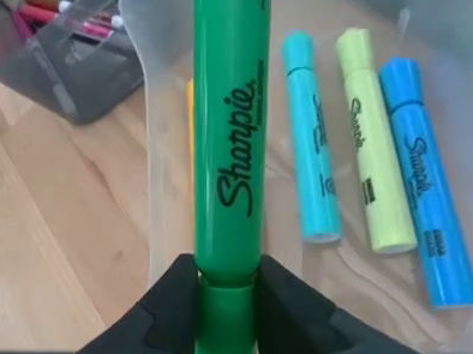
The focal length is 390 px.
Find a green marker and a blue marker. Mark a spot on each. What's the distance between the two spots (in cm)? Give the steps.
Green marker: pixel (232, 22), depth ≈ 8.6 cm
Blue marker: pixel (448, 274), depth ≈ 15.8 cm
Difference in the image plane ≈ 11.7 cm
Depth difference = 15.8 - 8.6 = 7.2 cm
Distance = √(difference in the image plane² + depth difference²) = √(11.7² + 7.2²) = 13.7 cm
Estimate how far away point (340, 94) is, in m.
0.214
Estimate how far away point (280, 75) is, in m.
0.233
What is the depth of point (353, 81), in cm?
19.9
